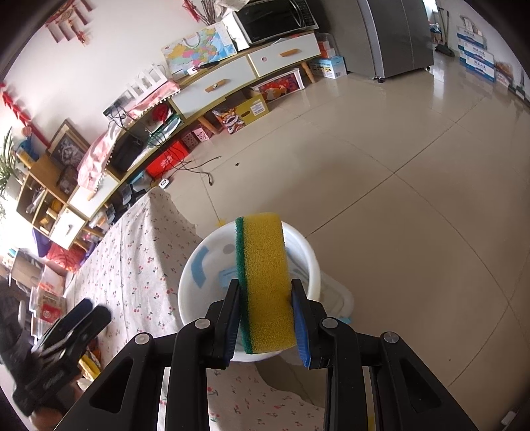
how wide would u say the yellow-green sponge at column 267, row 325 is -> 0.027 m.
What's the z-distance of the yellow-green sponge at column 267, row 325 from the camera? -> 0.099 m.
